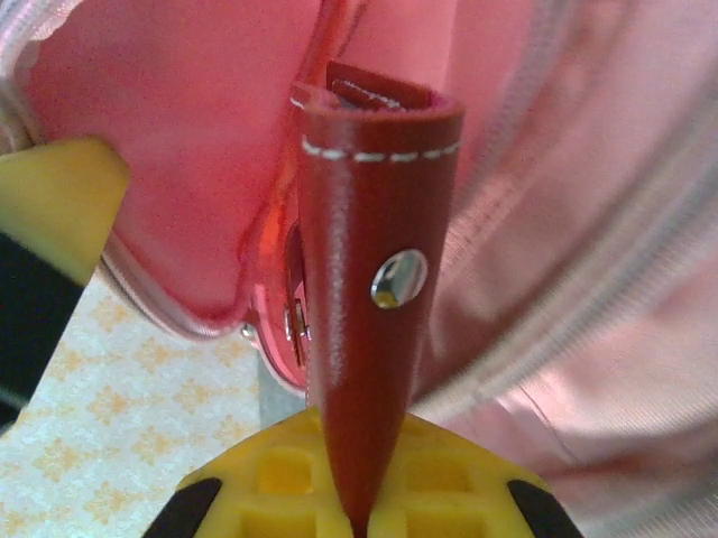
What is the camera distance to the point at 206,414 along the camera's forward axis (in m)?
0.732

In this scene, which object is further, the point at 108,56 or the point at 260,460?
the point at 108,56

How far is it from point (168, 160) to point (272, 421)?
0.570 meters

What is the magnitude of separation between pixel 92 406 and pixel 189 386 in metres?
0.139

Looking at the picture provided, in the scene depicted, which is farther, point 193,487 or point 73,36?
point 73,36

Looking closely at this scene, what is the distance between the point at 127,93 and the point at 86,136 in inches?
0.73

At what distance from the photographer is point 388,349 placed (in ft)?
0.177

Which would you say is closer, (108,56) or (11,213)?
(11,213)

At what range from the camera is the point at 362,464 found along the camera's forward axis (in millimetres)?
60

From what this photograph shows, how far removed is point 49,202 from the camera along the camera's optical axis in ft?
0.352

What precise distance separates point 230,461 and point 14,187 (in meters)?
0.085

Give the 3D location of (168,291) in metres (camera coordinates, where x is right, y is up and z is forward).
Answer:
(-0.068, -0.009, 0.153)

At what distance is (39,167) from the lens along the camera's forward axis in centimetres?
10.7

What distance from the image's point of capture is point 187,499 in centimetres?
5.9

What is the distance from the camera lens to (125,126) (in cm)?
13.2

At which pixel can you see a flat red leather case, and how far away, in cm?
(370, 325), 5.2 cm

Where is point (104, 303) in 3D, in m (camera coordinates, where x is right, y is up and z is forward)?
(-0.414, -0.061, 0.697)

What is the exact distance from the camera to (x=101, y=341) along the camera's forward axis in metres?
0.685
